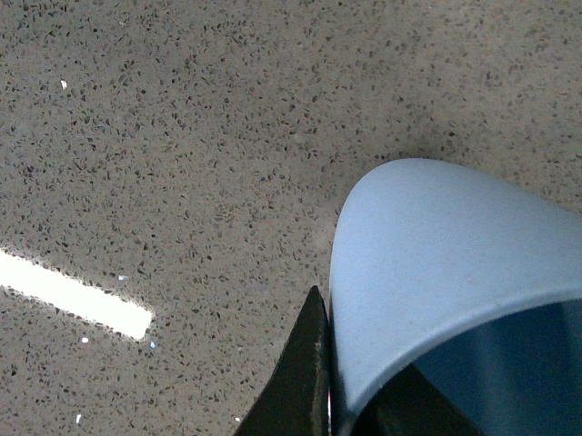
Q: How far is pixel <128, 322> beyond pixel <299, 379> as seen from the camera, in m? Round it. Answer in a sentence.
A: Pixel <128, 322> is farther by 0.11 metres.
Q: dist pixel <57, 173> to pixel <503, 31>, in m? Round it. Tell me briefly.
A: About 0.22 metres.
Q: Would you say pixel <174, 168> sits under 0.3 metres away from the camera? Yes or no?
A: yes
